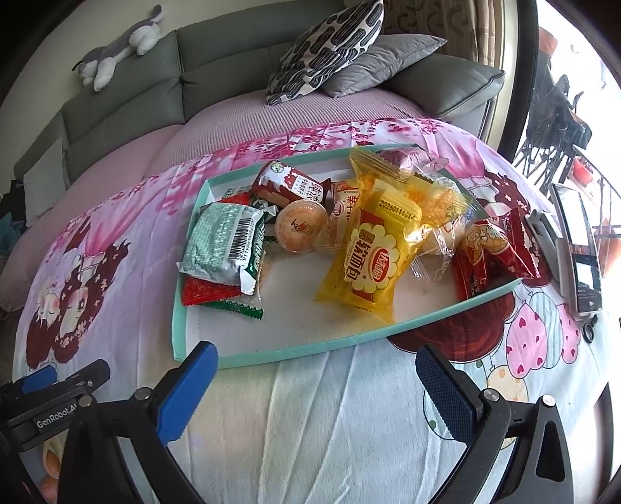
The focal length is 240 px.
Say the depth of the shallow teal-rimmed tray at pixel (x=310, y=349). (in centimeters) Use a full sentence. The scene depth at the shallow teal-rimmed tray at pixel (x=310, y=349) is 14.5 cm.
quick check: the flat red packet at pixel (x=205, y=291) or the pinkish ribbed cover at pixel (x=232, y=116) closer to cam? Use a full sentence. Out of the flat red packet at pixel (x=205, y=291) and the pinkish ribbed cover at pixel (x=232, y=116), closest to the camera is the flat red packet.
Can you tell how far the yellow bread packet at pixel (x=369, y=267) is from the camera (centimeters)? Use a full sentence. The camera is separated from the yellow bread packet at pixel (x=369, y=267) by 13.2 cm.
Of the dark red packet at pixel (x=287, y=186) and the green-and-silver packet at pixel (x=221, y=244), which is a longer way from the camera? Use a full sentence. Between the dark red packet at pixel (x=287, y=186) and the green-and-silver packet at pixel (x=221, y=244), the object deeper in the scene is the dark red packet.
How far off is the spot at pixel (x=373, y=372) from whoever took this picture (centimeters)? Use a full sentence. Seen from the camera, the spot at pixel (x=373, y=372) lies at a depth of 14.9 cm.
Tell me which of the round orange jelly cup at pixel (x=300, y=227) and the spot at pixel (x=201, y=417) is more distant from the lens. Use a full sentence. Of the round orange jelly cup at pixel (x=300, y=227) and the spot at pixel (x=201, y=417), the more distant from the viewpoint is the round orange jelly cup at pixel (x=300, y=227).
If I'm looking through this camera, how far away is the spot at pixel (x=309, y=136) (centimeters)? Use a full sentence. From the lens, the spot at pixel (x=309, y=136) is about 37.1 cm away.
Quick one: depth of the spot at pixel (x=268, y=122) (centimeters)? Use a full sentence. The distance between the lens and the spot at pixel (x=268, y=122) is 43.7 cm.
